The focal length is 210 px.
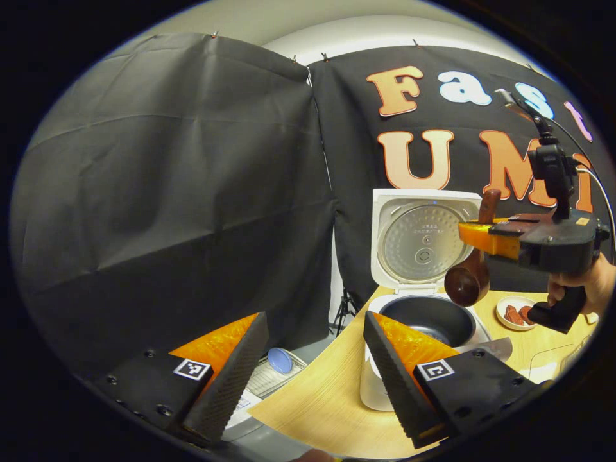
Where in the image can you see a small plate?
[516,314]

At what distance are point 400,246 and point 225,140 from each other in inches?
23.88

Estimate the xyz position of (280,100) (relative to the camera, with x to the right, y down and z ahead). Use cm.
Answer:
(-13.2, -67.2, 75.0)

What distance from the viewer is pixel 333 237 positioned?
1162mm

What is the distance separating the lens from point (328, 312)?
130.0cm

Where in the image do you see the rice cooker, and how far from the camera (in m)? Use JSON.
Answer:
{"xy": [427, 321], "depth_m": 0.407}

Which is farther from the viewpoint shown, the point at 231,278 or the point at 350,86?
the point at 350,86

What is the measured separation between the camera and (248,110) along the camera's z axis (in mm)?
617

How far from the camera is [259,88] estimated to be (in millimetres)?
652

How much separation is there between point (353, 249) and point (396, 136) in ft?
2.29

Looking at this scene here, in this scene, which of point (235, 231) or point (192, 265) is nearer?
point (192, 265)

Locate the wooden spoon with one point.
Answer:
(469, 279)

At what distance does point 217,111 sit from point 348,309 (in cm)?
141.9

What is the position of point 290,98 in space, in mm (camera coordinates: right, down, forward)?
(-89, -732, 803)

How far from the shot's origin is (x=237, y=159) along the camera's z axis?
0.60 meters

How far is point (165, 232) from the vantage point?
442mm

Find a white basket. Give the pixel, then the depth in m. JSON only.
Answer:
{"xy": [274, 373], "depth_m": 1.049}

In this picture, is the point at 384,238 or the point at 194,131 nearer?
the point at 384,238

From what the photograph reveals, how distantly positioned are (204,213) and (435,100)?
1019mm

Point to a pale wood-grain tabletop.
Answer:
(328, 397)

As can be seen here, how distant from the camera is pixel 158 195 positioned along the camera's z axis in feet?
1.38

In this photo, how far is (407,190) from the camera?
35.9 cm
